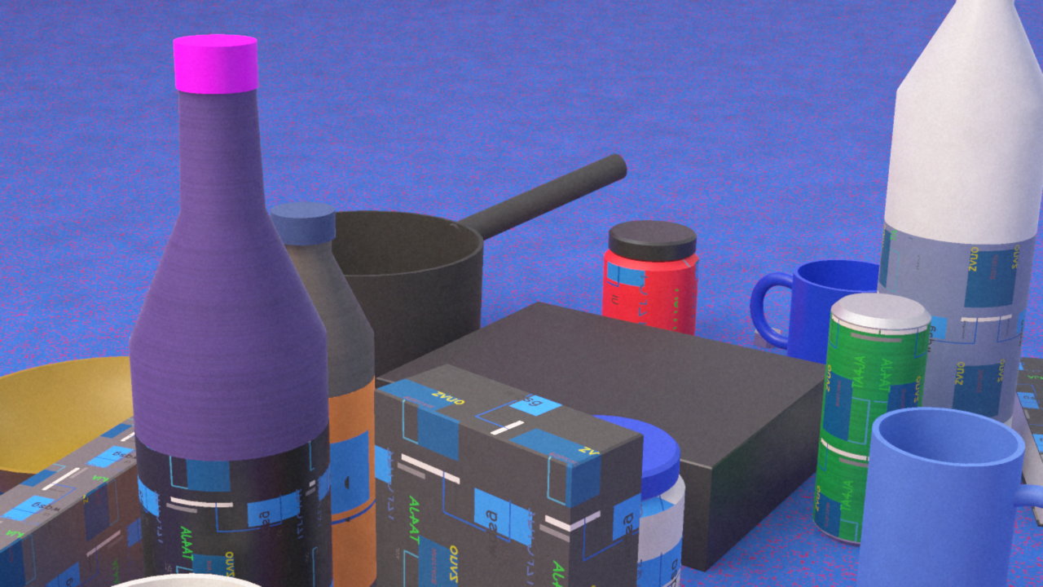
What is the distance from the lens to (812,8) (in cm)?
321.6

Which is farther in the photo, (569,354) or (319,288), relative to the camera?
(569,354)

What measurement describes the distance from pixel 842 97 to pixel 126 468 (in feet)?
5.462

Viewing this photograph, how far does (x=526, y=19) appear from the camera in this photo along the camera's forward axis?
293.9 cm

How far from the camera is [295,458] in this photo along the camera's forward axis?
55.6 cm

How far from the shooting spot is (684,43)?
8.729ft

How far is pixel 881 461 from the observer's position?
2.187ft

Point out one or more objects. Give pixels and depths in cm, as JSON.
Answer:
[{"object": "can", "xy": [860, 393], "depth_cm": 77.7}, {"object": "bottle", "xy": [230, 357], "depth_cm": 53.3}]

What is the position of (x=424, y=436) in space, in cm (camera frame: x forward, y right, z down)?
(52.8, -3.5, 5.2)

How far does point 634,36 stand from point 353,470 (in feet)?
7.031

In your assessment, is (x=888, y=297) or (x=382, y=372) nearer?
(x=888, y=297)

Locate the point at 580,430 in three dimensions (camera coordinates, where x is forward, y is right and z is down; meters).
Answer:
(0.508, 0.021, 0.048)

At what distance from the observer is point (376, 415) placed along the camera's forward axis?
54.4 centimetres

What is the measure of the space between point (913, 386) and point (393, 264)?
0.465 metres

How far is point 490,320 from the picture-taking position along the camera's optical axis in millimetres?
1161

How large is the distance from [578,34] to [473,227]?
5.670 ft

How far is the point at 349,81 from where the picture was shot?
2.213 meters

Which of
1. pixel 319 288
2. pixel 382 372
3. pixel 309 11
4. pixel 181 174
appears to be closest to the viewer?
pixel 181 174
